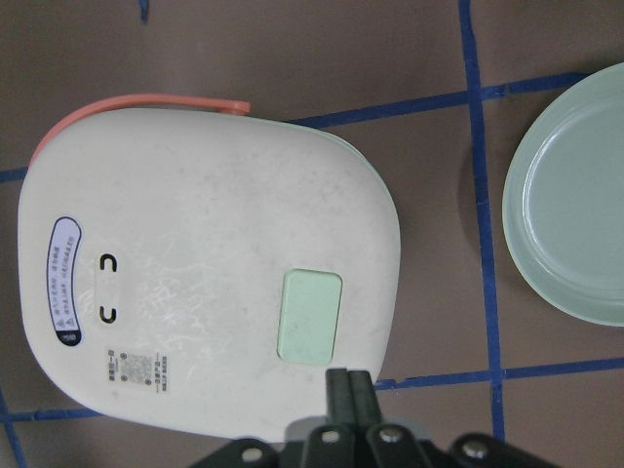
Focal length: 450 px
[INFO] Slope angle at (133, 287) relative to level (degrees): 1°
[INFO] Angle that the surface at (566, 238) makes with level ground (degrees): 5°
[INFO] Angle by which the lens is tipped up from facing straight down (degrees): 15°
